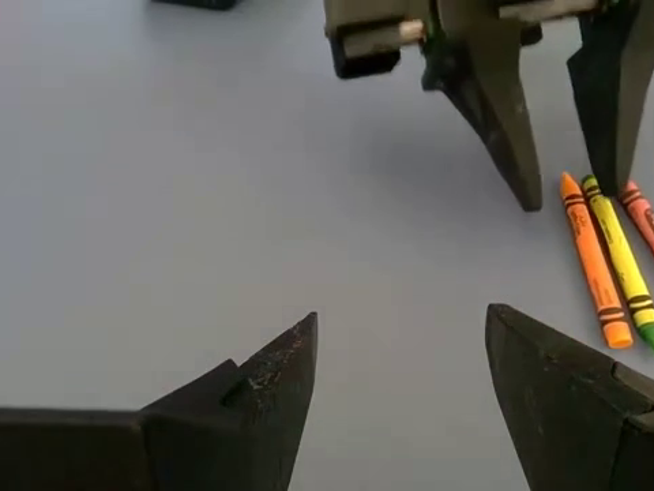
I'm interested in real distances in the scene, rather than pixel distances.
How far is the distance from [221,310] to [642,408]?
0.16 m

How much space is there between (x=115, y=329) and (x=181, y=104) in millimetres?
156

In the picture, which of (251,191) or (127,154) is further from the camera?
(127,154)

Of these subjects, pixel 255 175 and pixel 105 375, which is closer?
pixel 105 375

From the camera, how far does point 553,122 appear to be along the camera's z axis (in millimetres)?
244

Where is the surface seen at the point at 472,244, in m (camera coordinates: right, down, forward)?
(0.066, 0.000, 0.198)

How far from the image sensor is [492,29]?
16.0cm

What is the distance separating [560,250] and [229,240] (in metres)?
0.15

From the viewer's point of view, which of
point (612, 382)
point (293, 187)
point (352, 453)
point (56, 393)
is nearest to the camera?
point (612, 382)

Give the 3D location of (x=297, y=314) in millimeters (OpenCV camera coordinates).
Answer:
(-12, 29, 184)

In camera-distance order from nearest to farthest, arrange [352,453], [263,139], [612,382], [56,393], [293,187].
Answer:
[612,382]
[352,453]
[56,393]
[293,187]
[263,139]

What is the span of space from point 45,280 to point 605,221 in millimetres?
254

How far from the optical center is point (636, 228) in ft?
0.63

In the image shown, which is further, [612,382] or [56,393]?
[56,393]

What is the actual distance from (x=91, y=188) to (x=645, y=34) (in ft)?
0.87

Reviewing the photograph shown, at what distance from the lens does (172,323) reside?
7.38 inches

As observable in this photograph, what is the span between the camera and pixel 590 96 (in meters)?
0.19

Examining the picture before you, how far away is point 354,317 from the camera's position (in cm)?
18.1

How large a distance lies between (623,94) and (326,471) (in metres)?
0.18

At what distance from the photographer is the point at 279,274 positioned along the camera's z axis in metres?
0.20

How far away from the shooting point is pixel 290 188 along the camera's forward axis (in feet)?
0.75

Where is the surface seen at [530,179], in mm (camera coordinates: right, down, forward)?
(83, -27, 175)

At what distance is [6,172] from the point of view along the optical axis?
10.10 inches
